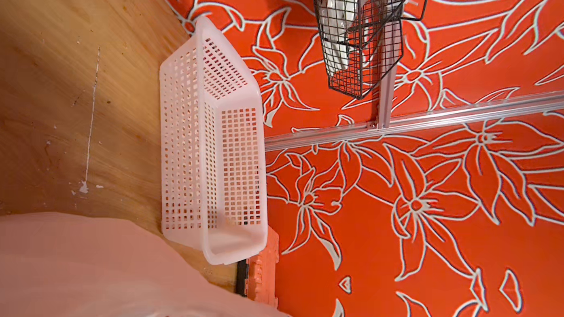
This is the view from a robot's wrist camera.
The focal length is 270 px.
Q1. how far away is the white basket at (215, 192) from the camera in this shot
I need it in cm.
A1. approximately 60 cm

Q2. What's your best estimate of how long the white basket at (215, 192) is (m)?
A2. approximately 0.35 m

